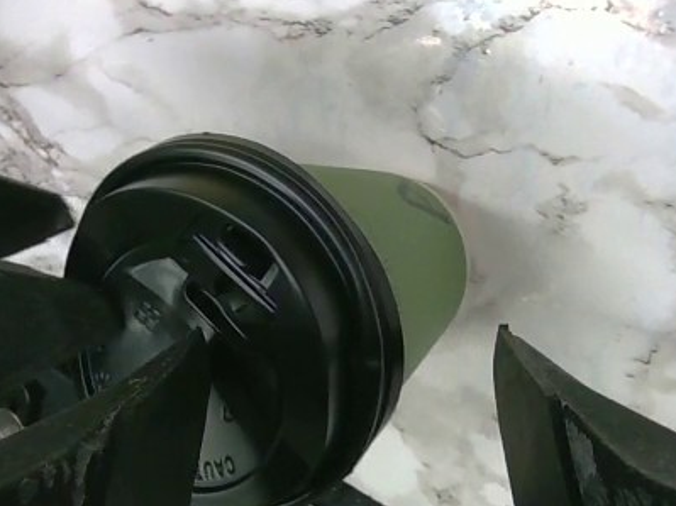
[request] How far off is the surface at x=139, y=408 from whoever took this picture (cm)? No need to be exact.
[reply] ~11 centimeters
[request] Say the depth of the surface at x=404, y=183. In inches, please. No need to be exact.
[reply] ~9 inches
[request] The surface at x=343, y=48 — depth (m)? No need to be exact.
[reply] ~0.25 meters
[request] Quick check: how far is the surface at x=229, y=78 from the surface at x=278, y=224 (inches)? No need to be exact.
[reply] ~6 inches
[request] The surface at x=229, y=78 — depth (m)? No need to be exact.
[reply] ~0.27 meters
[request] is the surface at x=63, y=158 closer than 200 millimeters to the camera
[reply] nope
